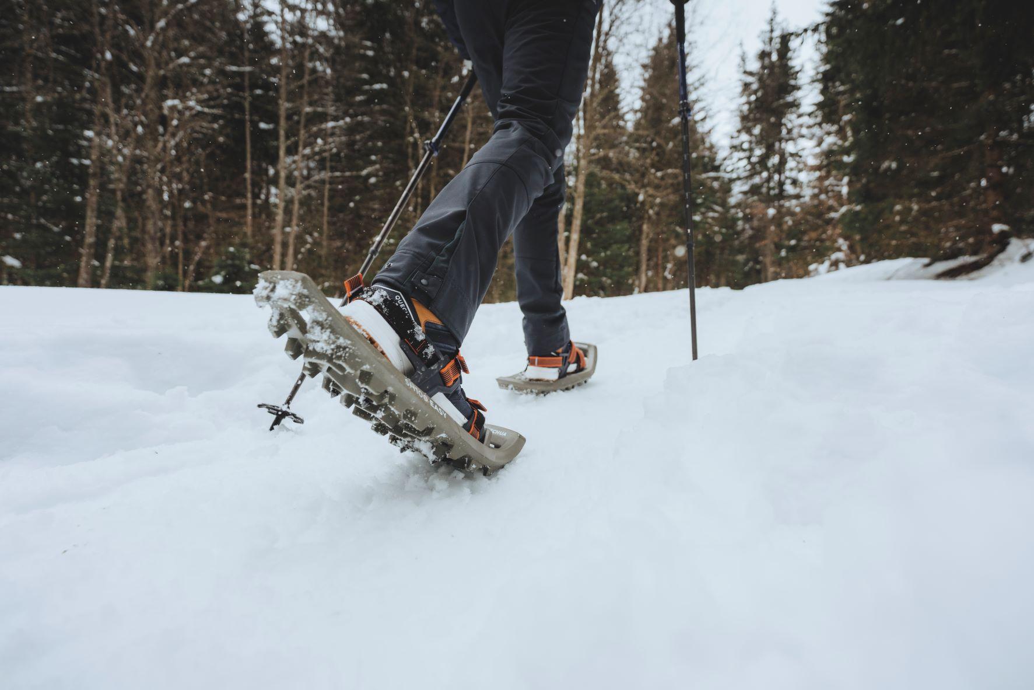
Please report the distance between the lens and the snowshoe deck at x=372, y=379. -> 93.9 cm
